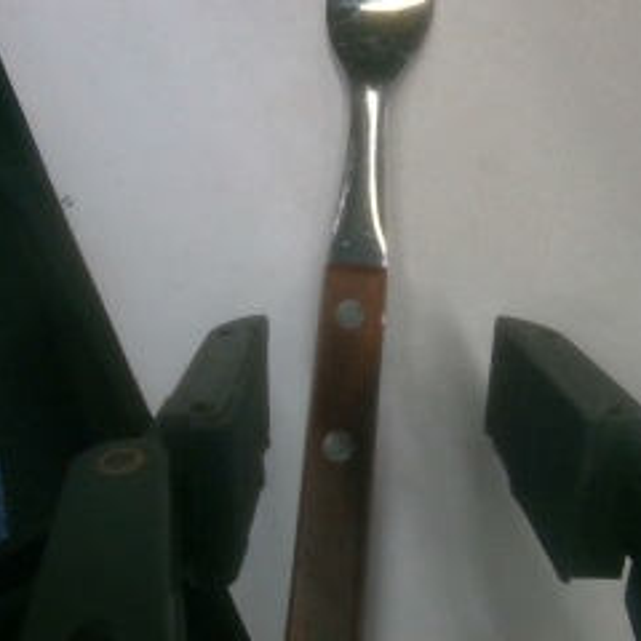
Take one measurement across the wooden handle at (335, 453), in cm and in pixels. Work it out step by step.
True span ~ 1.4 cm
Endpoints: (306, 451), (373, 457)
Span in the image = sqrt((373 - 306)**2 + (457 - 451)**2) = 67 px
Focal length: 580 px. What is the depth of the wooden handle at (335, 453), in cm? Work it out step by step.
Depth = focal length * true span / span in the image = 580 * 1.4 / 67 = 12.1 cm
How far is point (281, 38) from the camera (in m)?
0.135
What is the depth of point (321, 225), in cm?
13.0
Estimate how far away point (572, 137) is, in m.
0.124
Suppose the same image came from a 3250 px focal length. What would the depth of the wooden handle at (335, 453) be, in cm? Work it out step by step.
Depth = focal length * true span / span in the image = 3250 * 1.4 / 67 = 67.9 cm
